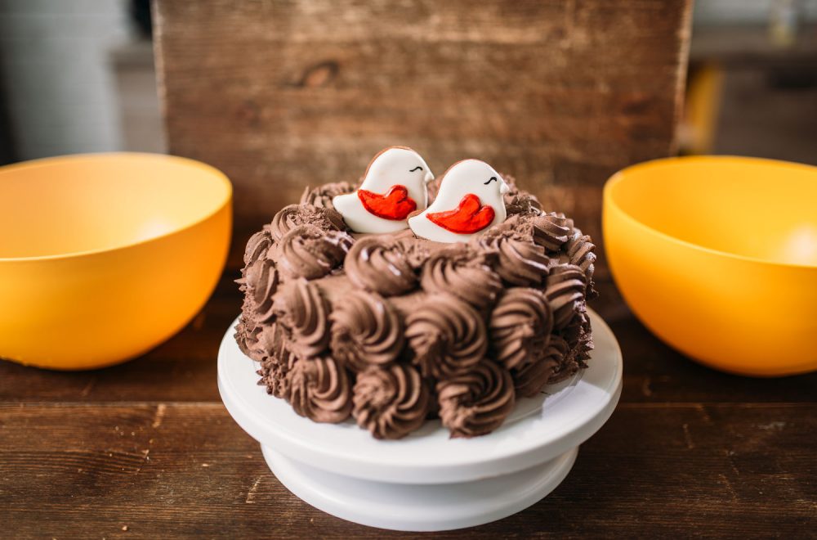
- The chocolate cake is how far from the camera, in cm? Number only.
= 57.9
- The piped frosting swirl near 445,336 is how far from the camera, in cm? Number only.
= 57.0
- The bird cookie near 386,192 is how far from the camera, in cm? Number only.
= 67.3
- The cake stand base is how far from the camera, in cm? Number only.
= 60.5
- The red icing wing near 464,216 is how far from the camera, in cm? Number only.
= 65.0
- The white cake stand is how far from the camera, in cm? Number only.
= 56.7
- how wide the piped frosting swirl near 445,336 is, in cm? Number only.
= 4.9
